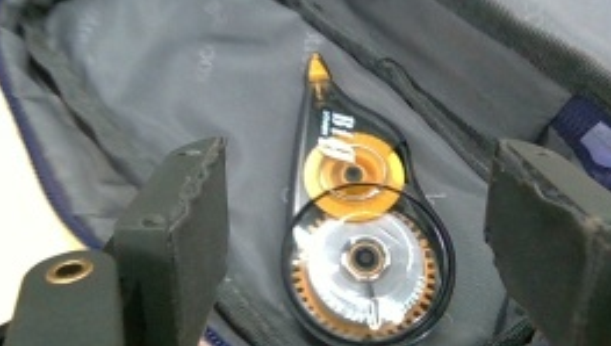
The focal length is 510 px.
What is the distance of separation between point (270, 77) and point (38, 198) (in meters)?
0.10

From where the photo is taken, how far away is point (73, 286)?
63 millimetres

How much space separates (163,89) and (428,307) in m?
0.12

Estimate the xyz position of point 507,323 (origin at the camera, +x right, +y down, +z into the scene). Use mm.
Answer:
(56, 42, 141)

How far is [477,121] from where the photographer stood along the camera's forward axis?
0.16 meters

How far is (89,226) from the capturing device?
146 mm

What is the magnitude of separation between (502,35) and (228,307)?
10.9 centimetres

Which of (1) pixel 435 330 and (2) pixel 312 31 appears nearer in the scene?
(1) pixel 435 330

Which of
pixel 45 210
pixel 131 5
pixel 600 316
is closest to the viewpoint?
pixel 600 316

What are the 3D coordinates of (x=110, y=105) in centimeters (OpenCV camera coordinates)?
(-7.0, -2.4, 18.2)

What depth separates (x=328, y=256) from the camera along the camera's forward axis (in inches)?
5.67

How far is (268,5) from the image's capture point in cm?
20.4

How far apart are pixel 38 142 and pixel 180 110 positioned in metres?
0.05

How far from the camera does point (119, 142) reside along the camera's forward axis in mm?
174

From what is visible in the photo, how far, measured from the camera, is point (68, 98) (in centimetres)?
17.8

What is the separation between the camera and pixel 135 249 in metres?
0.07
